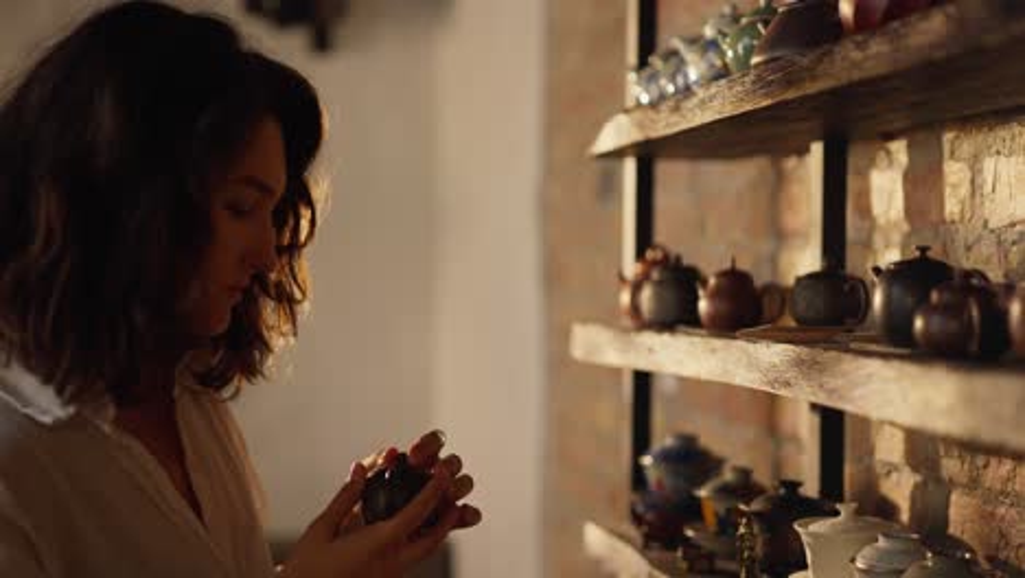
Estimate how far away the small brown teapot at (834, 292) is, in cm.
151.3
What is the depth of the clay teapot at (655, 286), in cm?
185.7
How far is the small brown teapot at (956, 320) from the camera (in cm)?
110.4
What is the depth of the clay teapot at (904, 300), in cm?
123.9
